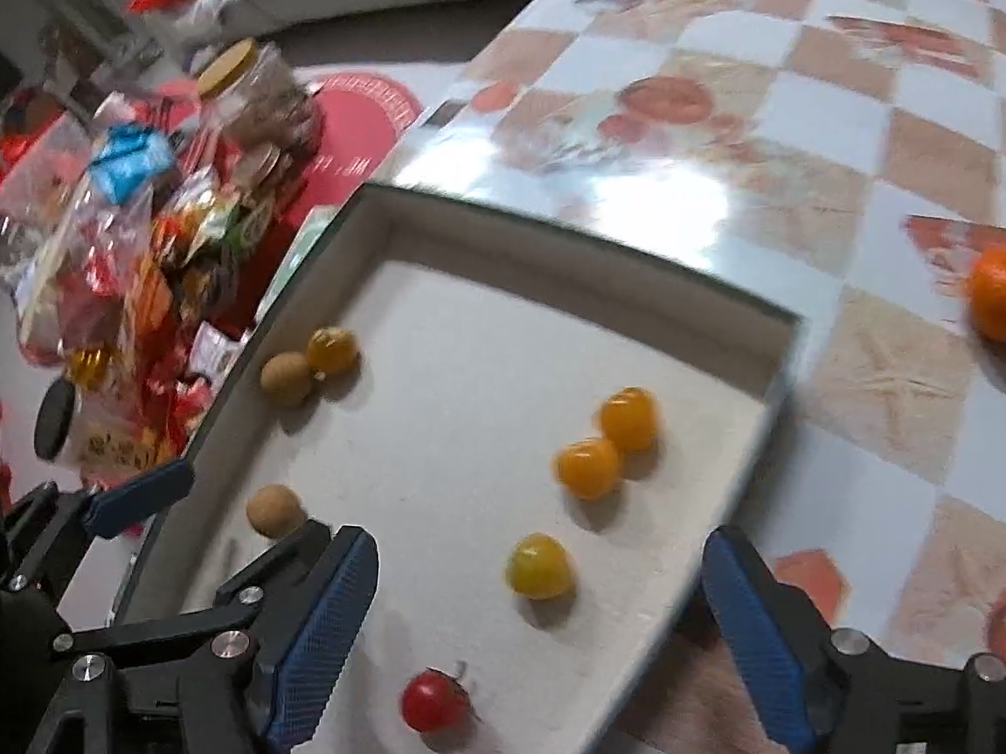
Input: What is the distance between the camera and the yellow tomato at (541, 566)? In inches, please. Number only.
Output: 6.5
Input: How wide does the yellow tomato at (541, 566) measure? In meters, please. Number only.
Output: 0.022
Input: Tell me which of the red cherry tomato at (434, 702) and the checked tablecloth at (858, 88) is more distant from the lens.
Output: checked tablecloth
